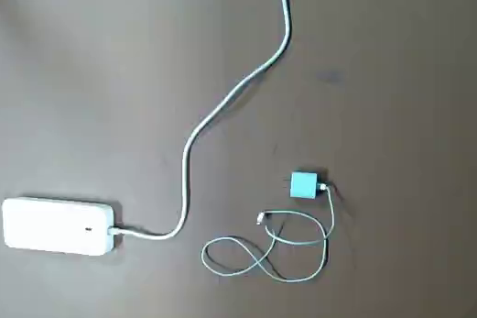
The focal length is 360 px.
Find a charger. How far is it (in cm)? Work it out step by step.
Location: (306, 186)
Opposite edges: (290, 184), (319, 184)
Size in pixels = 319 - 290 = 29 px
Real size: about 4.9 cm
Distance from the camera = focal length * real size / size in pixels = 360 * 4.9 / 29 = 60.8 cm
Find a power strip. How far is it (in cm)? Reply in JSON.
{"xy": [57, 227], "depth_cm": 61.2}
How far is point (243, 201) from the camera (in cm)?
62.5
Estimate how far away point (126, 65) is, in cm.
58.9
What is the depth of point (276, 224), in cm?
63.1
